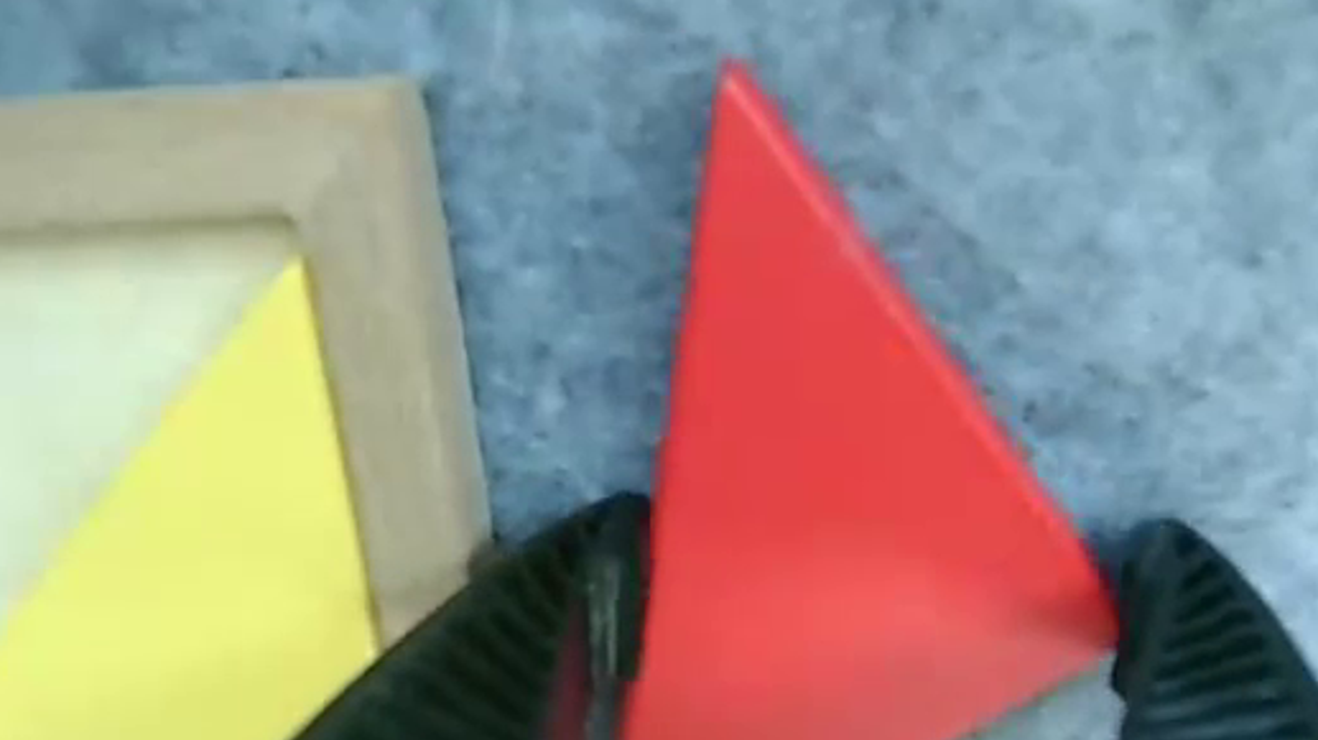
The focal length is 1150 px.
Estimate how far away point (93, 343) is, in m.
0.11
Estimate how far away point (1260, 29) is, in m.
0.10
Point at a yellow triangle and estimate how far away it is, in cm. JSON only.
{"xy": [189, 626], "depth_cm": 11.2}
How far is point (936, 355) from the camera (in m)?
0.10
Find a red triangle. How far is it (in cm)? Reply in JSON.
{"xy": [870, 580], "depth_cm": 10.6}
